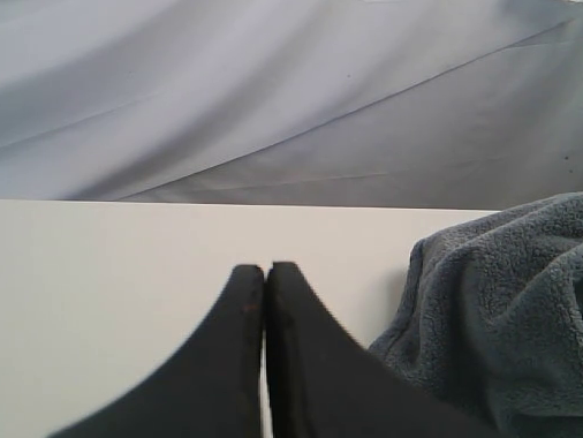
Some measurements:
Question: Can the camera see the towel right now? Return a boolean.
Answer: True

Question: Is the spot at (63,172) at less than 100 cm from the camera? Return a boolean.
Answer: True

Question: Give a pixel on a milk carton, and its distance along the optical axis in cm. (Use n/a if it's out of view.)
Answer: n/a

